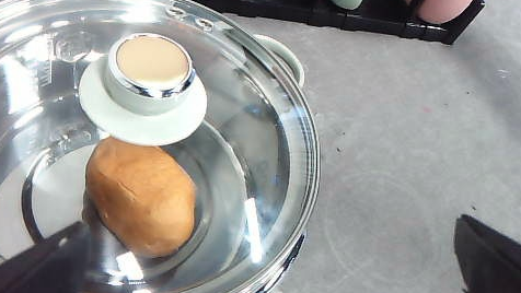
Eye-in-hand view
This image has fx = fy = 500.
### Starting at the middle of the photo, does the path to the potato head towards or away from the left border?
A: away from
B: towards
B

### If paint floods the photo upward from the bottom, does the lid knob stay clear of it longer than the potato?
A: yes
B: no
A

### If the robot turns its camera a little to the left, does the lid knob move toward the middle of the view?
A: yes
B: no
A

